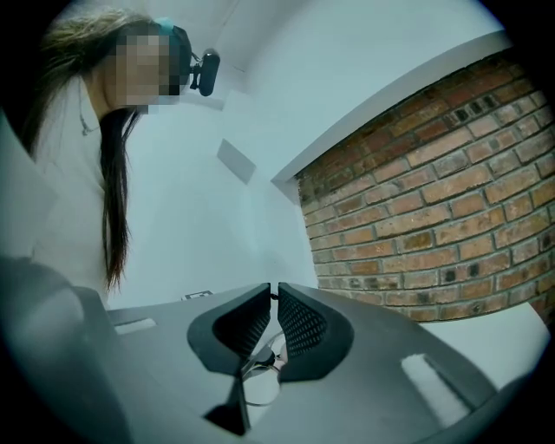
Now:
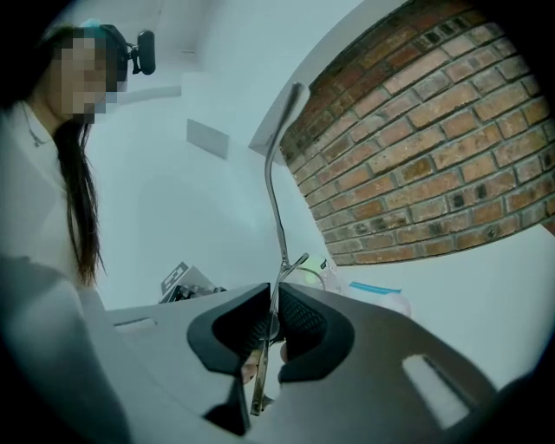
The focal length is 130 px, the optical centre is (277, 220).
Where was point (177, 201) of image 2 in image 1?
[192, 211]
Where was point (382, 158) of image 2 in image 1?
[389, 224]
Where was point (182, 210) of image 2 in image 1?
[195, 221]
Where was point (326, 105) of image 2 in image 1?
[350, 162]
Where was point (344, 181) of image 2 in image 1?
[349, 236]
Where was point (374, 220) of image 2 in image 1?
[368, 278]
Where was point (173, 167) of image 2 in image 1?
[197, 178]
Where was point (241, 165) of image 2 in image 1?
[260, 195]
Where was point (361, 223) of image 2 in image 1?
[355, 278]
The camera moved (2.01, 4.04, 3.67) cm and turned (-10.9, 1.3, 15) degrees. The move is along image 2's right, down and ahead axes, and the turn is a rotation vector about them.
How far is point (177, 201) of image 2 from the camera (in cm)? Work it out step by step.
Same point in image 1: (192, 211)
Lens distortion: too large to triangulate
Depth ≈ 43.9 cm
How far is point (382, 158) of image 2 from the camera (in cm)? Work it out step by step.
Same point in image 1: (389, 224)
Lens distortion: too large to triangulate
Depth ≈ 30.1 cm
